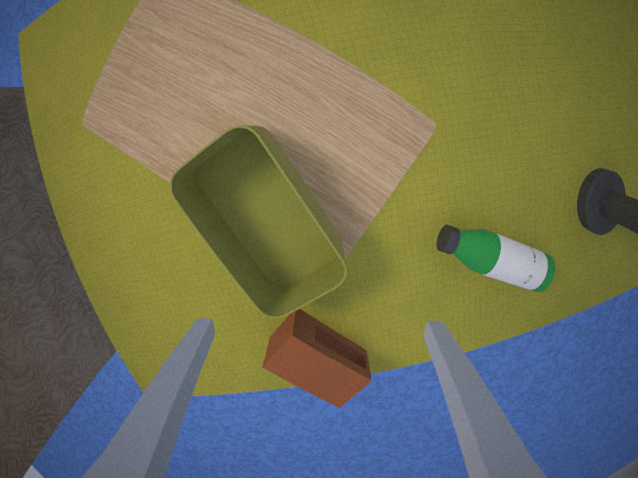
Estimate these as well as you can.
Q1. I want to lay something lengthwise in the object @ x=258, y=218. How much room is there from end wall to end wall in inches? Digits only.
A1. 6.7

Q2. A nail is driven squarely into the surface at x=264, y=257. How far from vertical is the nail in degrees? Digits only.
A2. 0

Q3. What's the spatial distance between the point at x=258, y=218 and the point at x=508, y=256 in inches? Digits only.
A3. 11.0

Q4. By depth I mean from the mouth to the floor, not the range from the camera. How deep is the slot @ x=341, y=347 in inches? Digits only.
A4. 0.6

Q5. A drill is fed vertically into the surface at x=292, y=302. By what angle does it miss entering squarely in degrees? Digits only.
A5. 90

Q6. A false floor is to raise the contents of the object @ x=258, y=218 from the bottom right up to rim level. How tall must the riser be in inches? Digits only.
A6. 2.6

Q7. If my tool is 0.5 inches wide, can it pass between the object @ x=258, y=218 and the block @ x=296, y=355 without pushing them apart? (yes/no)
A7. yes

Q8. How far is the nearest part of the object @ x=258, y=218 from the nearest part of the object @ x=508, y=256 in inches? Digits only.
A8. 4.0

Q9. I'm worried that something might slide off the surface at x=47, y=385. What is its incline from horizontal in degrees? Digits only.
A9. 90

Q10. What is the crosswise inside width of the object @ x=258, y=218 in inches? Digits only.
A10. 3.8

